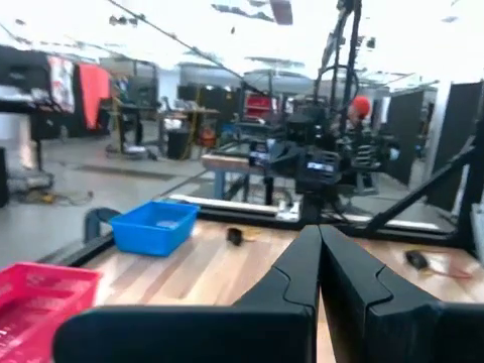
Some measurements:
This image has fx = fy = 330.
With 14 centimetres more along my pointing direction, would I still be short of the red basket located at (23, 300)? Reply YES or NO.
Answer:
YES
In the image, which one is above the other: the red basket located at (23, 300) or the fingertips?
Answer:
the fingertips
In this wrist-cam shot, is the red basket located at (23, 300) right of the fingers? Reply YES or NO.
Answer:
NO
